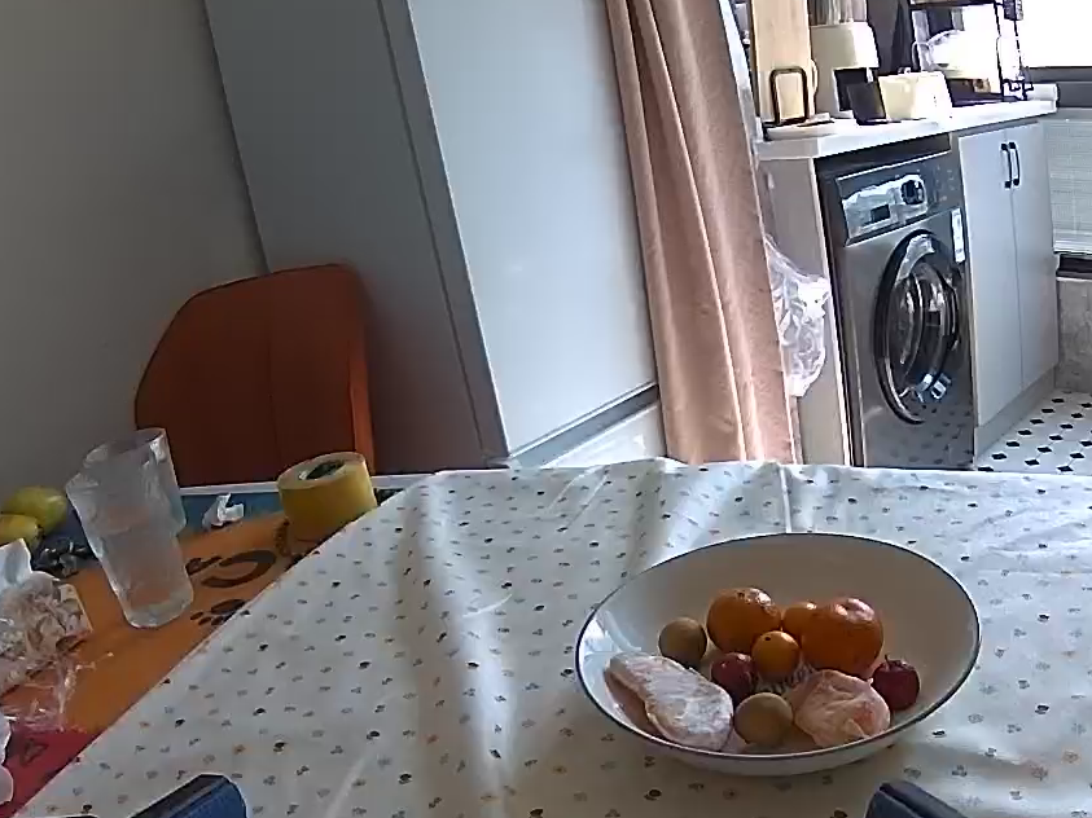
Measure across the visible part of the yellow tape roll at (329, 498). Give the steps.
Physical size ~ 8.0 cm
Opposite edges: (283, 513), (370, 484)
Apparent size = sqrt((370 - 283)**2 + (513 - 484)**2) = 92 px
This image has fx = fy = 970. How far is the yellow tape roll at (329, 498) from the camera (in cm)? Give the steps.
Distance = focal length * physical size / apparent size = 970 * 8.0 / 92 = 84.3 cm
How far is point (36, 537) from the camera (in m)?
0.927
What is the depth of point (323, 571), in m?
0.729
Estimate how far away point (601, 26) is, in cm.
130.7
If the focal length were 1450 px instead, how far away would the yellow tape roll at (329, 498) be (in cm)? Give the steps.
Distance = focal length * physical size / apparent size = 1450 * 8.0 / 92 = 126.1 cm
